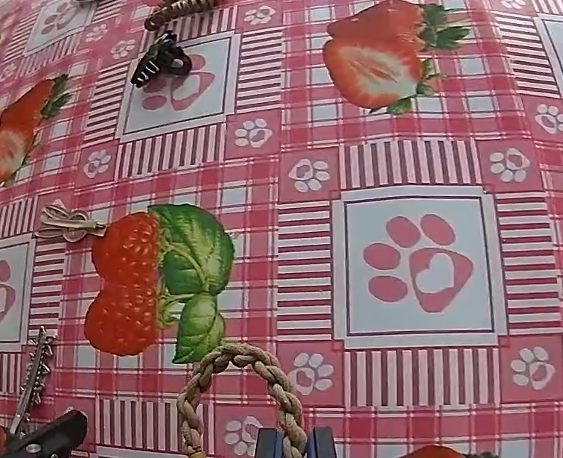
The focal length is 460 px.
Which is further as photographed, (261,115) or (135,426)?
(261,115)

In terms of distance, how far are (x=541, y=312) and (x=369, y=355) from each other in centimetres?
7.9

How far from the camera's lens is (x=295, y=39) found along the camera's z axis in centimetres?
25.8

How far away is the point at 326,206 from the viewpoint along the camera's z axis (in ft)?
0.708

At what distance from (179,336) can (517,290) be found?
0.157 metres

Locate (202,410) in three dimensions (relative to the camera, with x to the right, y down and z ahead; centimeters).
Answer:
(-3.7, 8.2, 19.6)

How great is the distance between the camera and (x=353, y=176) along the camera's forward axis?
0.218 metres

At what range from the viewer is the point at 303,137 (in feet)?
0.761

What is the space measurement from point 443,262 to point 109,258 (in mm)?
170

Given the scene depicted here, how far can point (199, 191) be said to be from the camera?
236 mm

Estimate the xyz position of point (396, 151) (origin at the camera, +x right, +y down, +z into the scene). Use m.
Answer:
(0.055, -0.039, 0.215)

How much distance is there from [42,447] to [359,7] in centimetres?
29.1

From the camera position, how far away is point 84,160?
0.877ft

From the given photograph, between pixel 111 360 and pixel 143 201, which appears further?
pixel 143 201

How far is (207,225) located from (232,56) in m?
0.111

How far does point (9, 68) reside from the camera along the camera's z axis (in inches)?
13.24

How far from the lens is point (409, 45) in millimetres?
238

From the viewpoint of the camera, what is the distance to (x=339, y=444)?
177 millimetres

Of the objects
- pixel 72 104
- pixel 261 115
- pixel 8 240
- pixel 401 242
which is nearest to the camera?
pixel 401 242

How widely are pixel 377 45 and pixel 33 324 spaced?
0.827 feet

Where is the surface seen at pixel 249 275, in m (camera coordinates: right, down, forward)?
(-0.015, 0.022, 0.213)

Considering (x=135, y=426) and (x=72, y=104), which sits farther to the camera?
(x=72, y=104)

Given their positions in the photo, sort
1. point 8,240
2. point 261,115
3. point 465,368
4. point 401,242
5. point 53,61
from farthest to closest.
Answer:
point 53,61 > point 8,240 > point 261,115 > point 401,242 > point 465,368
